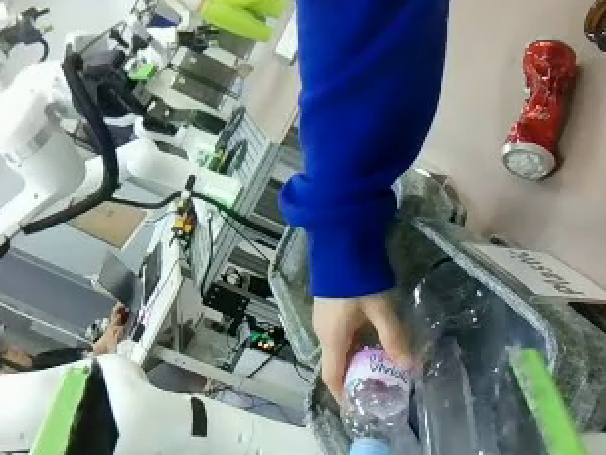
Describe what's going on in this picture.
A person's arm reaches down into a grey fabric bin with clear plastic bottles in it, and the hand is on one of the bottles. A crushed drink can lies on the table beside the bin. White robot arms, cables and other equipment fill the left side of the view.
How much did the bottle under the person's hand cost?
Can't tell from the photo.
Estimate the distance from the camera to the red can at column 541, row 106.
61.8 centimetres
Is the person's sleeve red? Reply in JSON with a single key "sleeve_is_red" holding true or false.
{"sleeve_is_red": false}
